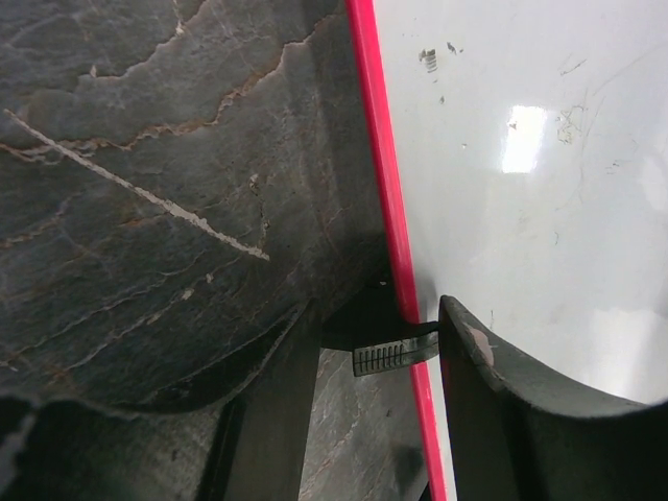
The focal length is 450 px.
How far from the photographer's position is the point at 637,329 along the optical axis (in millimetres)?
187

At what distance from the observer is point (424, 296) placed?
145mm

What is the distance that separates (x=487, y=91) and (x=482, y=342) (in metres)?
0.074

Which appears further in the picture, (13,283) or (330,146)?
(330,146)

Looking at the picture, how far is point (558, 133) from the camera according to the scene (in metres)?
0.138

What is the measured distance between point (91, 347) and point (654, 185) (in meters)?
0.185

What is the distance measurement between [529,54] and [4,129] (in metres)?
0.126

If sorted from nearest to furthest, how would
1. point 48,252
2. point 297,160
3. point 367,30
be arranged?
1. point 48,252
2. point 367,30
3. point 297,160

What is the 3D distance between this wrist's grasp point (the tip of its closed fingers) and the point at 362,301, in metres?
0.012

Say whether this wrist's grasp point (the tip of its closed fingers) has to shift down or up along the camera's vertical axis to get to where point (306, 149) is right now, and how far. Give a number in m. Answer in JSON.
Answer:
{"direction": "up", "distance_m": 0.050}

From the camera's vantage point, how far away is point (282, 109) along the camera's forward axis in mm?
128

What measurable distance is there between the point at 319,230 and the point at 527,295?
0.080 m

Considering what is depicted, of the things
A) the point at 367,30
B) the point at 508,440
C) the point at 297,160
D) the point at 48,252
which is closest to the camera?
the point at 508,440

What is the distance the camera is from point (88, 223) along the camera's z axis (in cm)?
9.2

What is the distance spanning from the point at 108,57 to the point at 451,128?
0.085 m

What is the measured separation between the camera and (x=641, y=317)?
0.184 meters

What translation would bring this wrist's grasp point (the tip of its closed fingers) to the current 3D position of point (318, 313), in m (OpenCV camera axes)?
(-0.018, 0.001, 0.000)

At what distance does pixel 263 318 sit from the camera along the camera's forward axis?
0.445 ft

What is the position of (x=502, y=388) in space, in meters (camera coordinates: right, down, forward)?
(0.029, 0.024, 0.074)

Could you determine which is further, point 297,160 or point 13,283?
point 297,160

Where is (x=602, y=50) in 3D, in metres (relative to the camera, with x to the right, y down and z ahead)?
(0.084, -0.062, 0.132)

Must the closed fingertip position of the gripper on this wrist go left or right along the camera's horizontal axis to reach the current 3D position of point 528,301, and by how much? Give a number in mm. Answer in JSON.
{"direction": "right", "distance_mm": 59}

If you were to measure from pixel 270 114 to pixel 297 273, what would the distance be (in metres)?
0.049

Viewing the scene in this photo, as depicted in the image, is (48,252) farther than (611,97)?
No

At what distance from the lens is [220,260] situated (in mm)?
119

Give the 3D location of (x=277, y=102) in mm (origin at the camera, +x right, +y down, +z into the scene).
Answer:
(-15, -41, 127)

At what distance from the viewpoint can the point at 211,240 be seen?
0.382 feet
